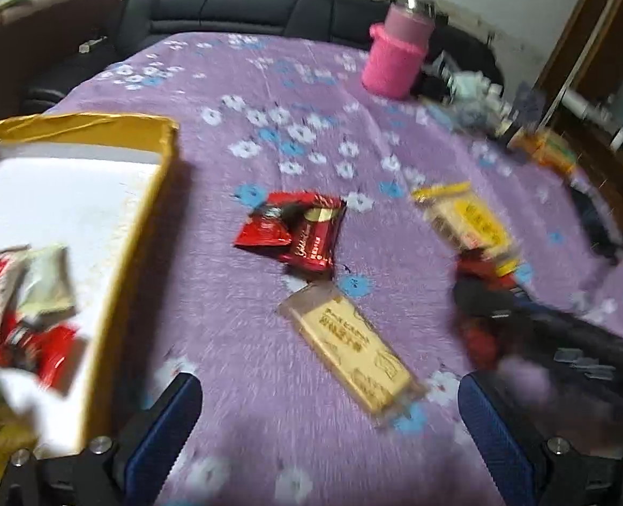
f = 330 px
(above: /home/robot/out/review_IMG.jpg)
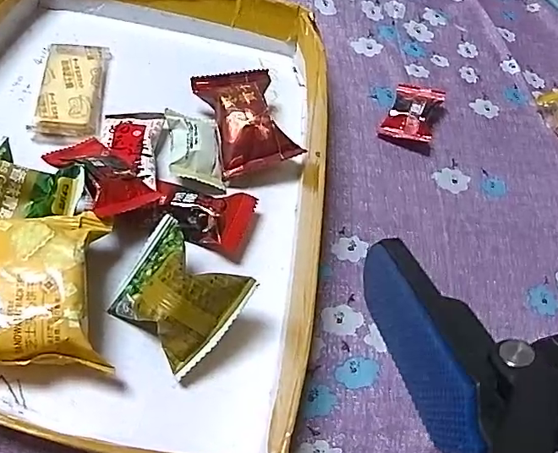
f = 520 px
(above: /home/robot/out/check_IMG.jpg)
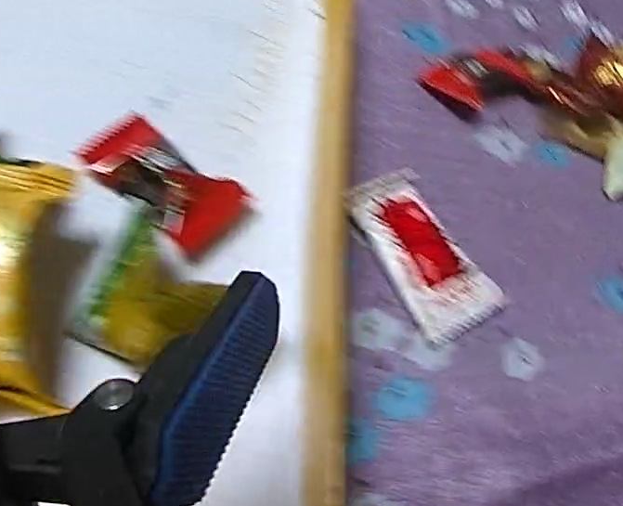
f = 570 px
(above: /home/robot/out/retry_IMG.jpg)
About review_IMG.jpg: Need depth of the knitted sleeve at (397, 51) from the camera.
38.9 cm.

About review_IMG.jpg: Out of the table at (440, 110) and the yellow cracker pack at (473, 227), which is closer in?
The yellow cracker pack.

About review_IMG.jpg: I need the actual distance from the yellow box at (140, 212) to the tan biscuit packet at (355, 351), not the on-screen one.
13.6 cm.

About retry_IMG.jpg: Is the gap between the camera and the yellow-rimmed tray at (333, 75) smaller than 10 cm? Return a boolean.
False

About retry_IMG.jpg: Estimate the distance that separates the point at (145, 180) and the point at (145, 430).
13.7 cm.

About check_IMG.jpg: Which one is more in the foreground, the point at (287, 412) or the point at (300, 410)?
The point at (287, 412).

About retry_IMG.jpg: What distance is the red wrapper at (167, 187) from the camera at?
20.3 cm.

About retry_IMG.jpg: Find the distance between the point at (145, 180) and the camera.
20.3 cm.

